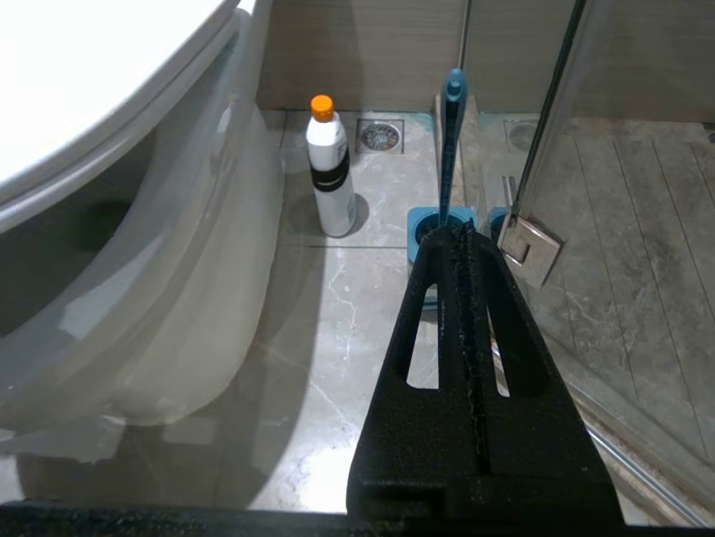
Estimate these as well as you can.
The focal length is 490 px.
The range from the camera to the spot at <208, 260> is 23.8 inches.
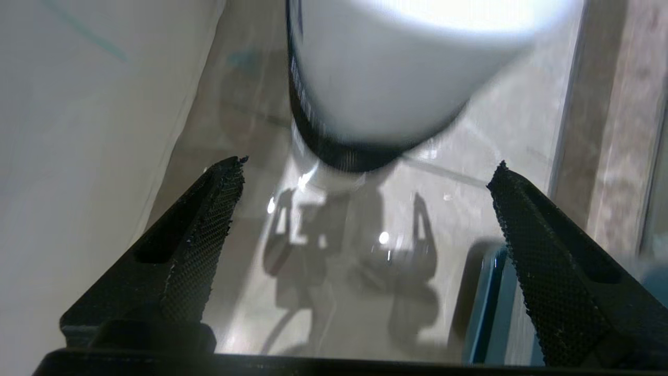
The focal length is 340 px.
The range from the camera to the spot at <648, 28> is 9.2 inches.
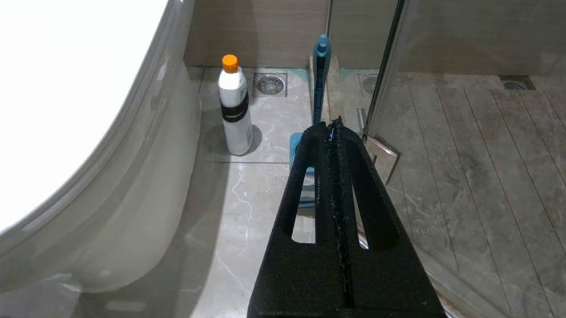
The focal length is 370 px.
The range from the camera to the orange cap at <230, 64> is 27.7 inches.
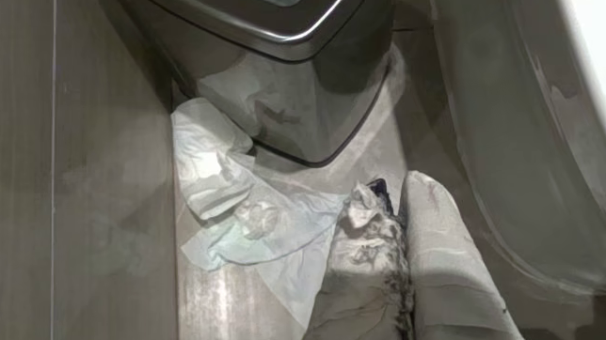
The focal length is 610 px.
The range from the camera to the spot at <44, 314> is 16.4 inches.
